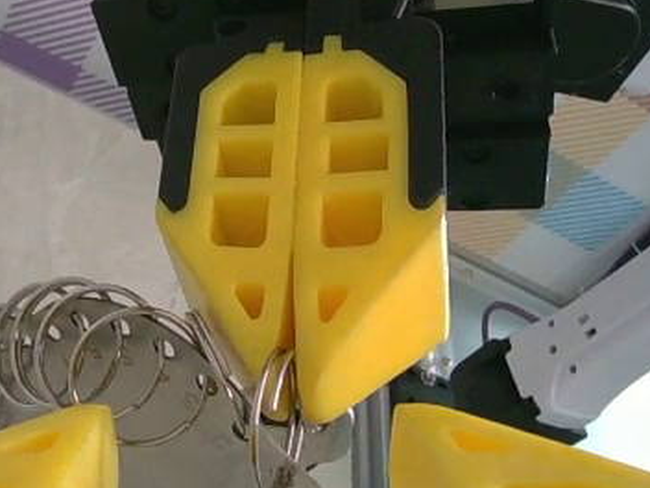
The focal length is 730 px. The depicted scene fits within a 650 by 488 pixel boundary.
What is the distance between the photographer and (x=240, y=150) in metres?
0.130

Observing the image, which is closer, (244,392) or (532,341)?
(244,392)

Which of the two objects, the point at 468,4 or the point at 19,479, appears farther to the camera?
the point at 468,4

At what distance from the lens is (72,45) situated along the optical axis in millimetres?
702

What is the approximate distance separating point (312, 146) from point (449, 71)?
5.3cm

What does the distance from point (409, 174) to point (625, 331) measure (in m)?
0.402

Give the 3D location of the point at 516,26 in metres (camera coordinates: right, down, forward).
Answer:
(0.043, -0.049, 0.164)

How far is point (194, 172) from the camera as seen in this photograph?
12.8 centimetres

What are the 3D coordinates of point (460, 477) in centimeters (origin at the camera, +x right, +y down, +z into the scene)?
(1.3, 2.3, 7.5)

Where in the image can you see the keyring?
(72, 368)

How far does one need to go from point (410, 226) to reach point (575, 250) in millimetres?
814

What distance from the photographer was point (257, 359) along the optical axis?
0.374 feet

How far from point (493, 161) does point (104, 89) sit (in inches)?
25.15

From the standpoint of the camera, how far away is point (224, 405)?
0.405ft

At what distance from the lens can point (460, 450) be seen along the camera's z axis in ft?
0.266

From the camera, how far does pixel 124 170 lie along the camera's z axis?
64.4 cm

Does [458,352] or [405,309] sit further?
[458,352]

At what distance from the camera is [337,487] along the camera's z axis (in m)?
0.568
